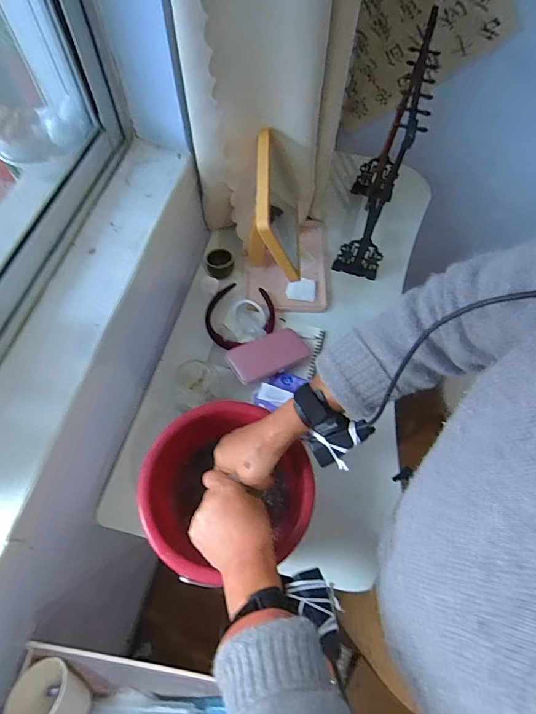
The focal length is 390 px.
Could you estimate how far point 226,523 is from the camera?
409 mm

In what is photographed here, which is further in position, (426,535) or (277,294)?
(277,294)

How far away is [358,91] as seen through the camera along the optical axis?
0.937 m

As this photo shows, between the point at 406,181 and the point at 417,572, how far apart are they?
92.6 cm

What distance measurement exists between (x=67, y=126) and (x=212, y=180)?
0.856 feet

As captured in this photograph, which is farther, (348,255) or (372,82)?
(372,82)

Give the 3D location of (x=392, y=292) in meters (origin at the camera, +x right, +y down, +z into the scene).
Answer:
(0.277, -0.143, 0.858)

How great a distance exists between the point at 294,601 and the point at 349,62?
1062 mm

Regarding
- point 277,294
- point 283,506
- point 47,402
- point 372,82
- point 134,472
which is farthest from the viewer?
point 372,82

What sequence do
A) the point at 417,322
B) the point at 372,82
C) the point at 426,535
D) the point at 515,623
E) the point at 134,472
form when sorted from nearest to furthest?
the point at 515,623 → the point at 426,535 → the point at 417,322 → the point at 134,472 → the point at 372,82

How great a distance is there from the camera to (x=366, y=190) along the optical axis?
3.127ft

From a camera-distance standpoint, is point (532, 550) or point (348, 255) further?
point (348, 255)

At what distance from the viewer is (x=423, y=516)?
0.324 m

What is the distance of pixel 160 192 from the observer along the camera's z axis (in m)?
0.707

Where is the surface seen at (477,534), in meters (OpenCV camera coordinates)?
(0.136, 0.116, 0.251)

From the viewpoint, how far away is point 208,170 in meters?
0.744

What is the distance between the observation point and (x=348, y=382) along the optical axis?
40.2 cm

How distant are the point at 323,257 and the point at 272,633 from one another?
2.448 feet

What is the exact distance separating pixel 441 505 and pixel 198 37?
0.626 metres

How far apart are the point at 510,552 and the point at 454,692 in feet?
0.351

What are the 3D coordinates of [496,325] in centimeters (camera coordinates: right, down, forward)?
(18.7, -2.5, 31.5)

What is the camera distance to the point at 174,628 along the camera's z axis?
1.150 metres

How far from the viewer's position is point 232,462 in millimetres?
459
